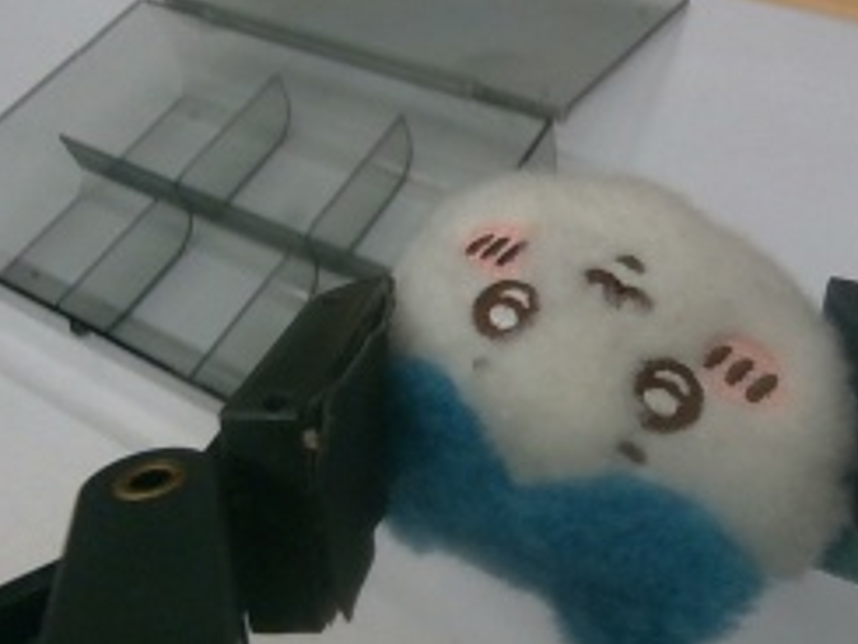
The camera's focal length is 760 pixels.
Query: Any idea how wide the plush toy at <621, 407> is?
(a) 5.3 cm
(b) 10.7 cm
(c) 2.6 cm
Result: (a) 5.3 cm
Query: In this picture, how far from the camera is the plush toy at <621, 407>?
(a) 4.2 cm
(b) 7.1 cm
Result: (b) 7.1 cm
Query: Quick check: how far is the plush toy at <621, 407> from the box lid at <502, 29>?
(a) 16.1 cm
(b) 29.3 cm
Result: (b) 29.3 cm
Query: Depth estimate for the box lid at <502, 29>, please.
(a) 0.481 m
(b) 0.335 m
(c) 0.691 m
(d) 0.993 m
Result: (b) 0.335 m
